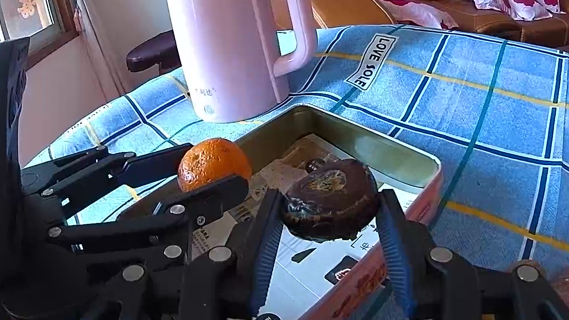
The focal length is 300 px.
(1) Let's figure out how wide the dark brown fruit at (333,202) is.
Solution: Around 3.4 centimeters across.
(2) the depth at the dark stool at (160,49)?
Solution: It's about 156.3 centimeters away.
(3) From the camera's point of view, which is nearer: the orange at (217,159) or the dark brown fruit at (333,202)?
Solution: The dark brown fruit is the nearer one.
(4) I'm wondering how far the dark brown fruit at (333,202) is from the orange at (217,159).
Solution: 8.9 centimeters
